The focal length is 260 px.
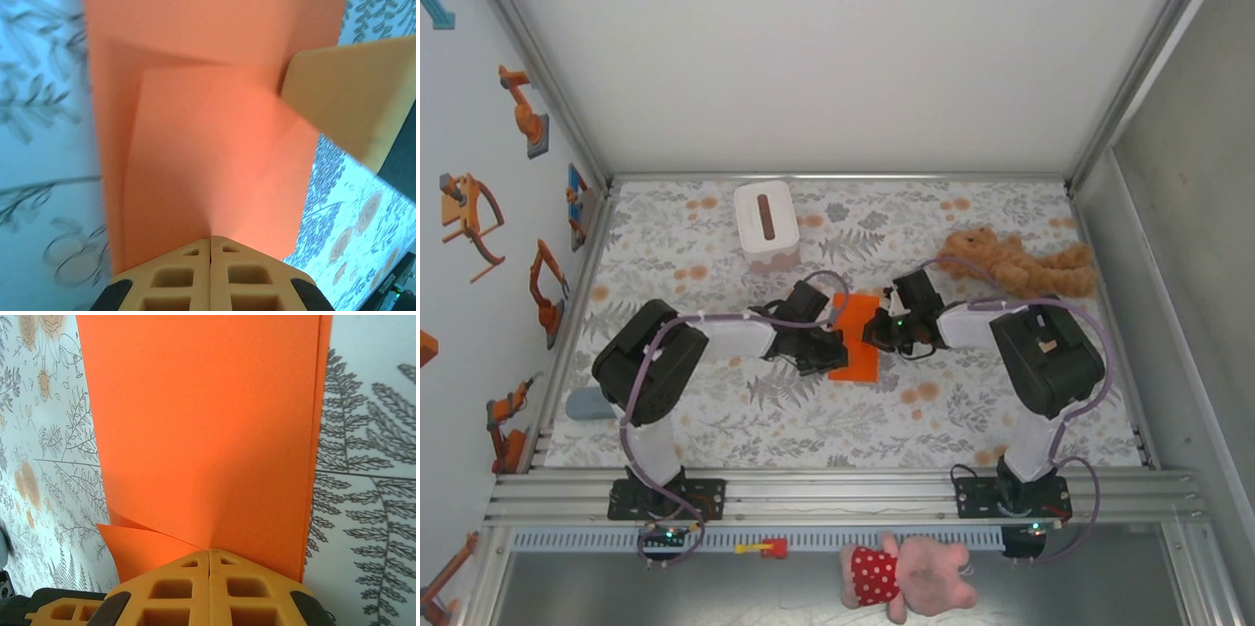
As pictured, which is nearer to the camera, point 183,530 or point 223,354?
point 223,354

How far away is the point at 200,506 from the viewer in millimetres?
91

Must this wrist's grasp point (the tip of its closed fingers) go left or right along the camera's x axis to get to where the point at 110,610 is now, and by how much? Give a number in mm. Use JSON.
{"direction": "left", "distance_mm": 23}

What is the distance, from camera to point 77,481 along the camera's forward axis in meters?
0.163

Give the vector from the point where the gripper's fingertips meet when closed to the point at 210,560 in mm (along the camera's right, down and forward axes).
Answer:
(0, -5, -12)

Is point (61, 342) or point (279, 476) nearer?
point (279, 476)

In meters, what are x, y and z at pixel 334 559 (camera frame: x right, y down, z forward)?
(0.032, 0.023, 0.065)

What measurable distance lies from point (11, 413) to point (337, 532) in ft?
0.909

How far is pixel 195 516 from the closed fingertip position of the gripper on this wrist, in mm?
18

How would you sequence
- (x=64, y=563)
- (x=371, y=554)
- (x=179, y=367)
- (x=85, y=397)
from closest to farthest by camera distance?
(x=371, y=554)
(x=179, y=367)
(x=85, y=397)
(x=64, y=563)

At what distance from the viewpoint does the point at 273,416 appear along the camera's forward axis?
6.6cm

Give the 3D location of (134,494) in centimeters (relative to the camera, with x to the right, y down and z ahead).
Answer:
(-3.5, 1.2, 12.0)

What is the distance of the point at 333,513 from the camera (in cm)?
6.2

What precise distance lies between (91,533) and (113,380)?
0.343ft

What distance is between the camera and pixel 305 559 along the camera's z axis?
2.75 inches

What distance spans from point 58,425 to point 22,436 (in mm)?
91

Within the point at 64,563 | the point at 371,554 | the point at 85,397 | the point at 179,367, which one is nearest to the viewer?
the point at 371,554

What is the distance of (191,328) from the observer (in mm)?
76

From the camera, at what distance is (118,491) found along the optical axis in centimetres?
12.9

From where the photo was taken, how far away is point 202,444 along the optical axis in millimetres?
84

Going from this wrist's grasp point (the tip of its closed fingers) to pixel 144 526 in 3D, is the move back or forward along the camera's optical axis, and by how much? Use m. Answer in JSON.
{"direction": "forward", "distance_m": 0.027}

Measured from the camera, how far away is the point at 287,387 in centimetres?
6.2

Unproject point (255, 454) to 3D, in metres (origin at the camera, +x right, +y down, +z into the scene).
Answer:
(0.013, -0.004, 0.072)

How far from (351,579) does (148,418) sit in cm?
8.4

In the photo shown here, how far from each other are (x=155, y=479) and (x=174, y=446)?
0.020m

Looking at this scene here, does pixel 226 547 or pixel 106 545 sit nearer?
pixel 226 547

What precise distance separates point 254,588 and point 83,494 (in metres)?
0.129
